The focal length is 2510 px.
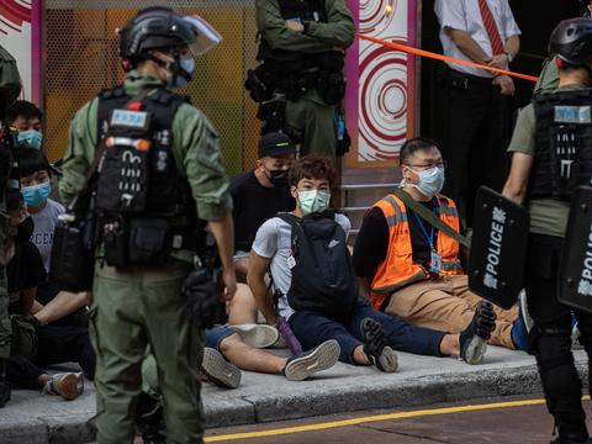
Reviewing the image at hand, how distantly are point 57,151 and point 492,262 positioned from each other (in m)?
7.33

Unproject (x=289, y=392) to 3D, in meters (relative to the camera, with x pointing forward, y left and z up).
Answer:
(13.16, 0.04, -0.89)

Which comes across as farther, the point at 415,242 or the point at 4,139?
the point at 415,242

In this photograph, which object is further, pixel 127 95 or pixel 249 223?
pixel 249 223

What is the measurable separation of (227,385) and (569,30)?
302 cm

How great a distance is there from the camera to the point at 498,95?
65.5 feet

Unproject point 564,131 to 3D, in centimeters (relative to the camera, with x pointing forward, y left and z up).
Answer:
(1118, -119, 40)

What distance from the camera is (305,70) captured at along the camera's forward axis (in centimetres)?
1768

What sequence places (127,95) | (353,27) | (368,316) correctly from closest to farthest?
(127,95), (368,316), (353,27)

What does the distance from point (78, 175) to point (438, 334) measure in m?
5.00

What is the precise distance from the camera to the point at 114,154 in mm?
9903

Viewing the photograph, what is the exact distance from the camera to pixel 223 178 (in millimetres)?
9849

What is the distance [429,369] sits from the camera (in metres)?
14.2

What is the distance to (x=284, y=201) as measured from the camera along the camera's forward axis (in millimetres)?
16341

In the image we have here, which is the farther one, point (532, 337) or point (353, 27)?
point (353, 27)

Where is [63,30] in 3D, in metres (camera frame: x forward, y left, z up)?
(17.92, 1.66, 1.37)

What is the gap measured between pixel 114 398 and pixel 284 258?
489cm

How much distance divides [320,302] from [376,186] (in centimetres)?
498

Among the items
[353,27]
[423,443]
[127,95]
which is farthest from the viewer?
[353,27]

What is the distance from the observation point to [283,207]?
16306 mm

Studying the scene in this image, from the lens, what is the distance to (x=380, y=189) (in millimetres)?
19541

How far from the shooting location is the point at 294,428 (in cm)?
1272

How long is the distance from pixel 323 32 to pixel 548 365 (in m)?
6.52
